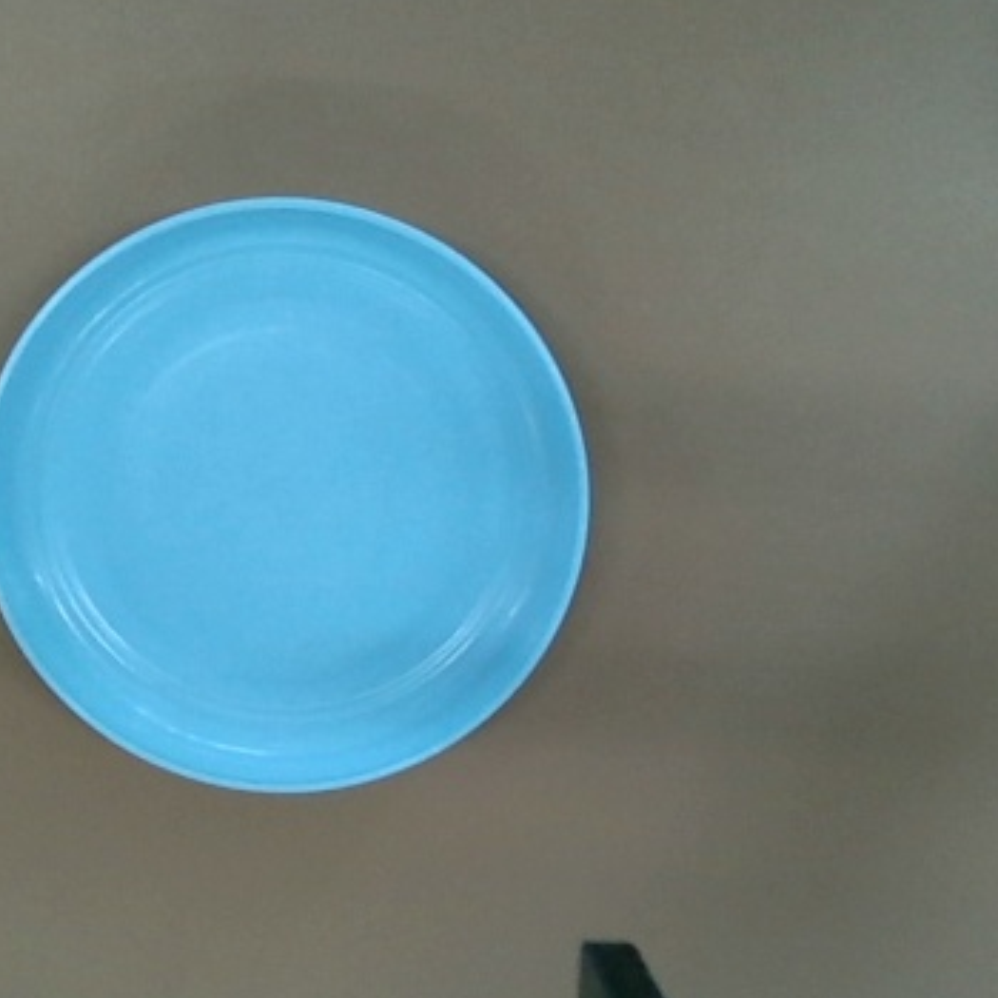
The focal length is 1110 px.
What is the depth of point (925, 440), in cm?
37.7
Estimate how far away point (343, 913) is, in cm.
43.2
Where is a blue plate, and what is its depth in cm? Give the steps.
Location: (283, 497)
Opposite edges: (282, 201), (282, 791)
Span in pixels = 791 − 201 = 590 px
Physical span ≈ 20.0 cm
Depth = focal length × physical span / span in pixels = 1110 × 20.0 / 590 = 37.6 cm
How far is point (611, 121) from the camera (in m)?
0.347
